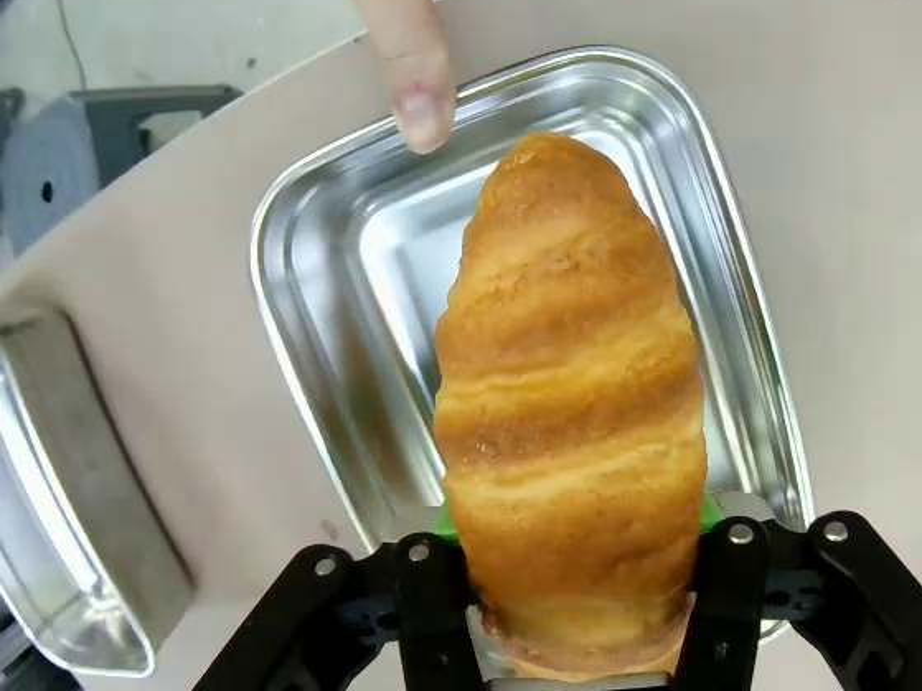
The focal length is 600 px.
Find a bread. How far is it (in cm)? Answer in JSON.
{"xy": [569, 396], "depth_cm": 9.9}
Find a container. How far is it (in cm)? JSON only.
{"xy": [332, 215], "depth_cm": 17.4}
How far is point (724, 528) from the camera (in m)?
0.103
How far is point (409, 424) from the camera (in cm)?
20.7
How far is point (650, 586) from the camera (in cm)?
9.6
